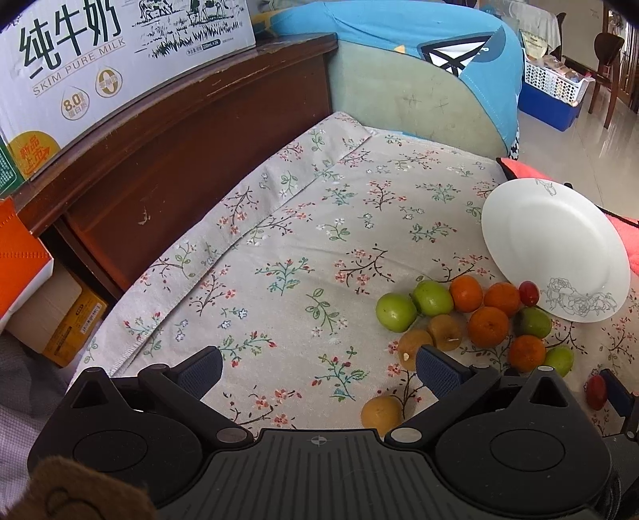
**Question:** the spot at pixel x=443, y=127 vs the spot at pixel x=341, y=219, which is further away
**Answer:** spot at pixel x=443, y=127

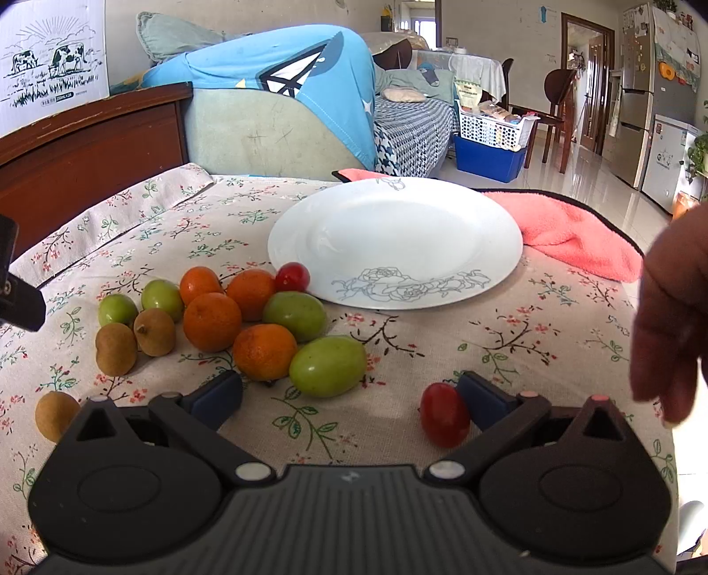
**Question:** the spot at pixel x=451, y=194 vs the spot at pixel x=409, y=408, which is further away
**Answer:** spot at pixel x=451, y=194

